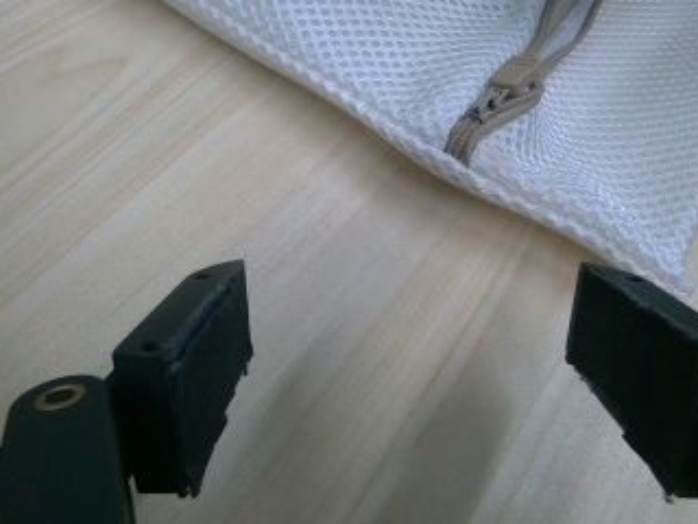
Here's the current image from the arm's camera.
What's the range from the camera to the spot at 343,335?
The depth is 0.128 metres.
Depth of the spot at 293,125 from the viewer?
Roughly 0.160 metres.
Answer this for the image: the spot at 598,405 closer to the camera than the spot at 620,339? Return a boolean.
false
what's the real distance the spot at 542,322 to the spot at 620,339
Looks like 0.055 metres.
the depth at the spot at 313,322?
Roughly 0.129 metres.
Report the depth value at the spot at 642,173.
Roughly 0.151 metres.
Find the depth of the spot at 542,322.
It's 0.129 metres away.
